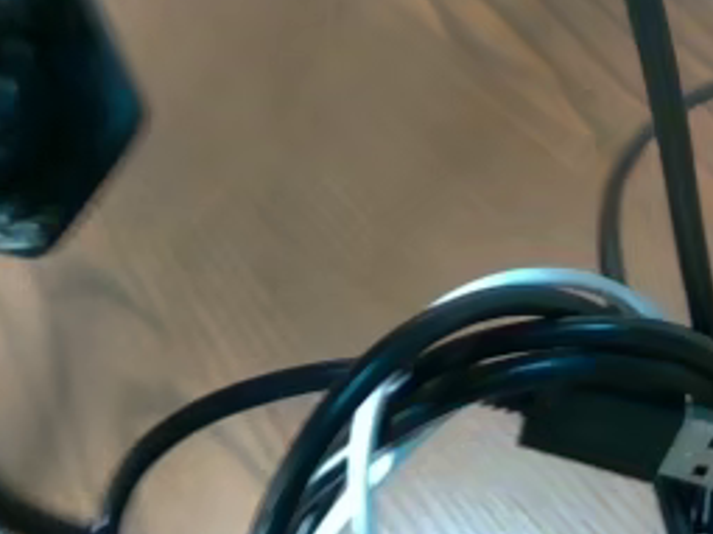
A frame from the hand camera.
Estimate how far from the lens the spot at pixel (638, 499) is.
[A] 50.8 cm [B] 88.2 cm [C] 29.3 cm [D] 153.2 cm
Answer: C
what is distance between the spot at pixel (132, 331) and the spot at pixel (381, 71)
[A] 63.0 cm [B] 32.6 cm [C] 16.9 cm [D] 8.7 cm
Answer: C
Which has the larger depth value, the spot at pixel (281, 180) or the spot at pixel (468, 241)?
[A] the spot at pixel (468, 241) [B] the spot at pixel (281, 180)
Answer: B
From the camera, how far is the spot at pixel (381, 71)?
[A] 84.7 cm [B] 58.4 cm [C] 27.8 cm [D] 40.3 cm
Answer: D
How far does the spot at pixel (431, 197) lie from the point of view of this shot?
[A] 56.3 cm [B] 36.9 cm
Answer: B
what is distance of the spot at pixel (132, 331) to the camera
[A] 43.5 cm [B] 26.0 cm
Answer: A
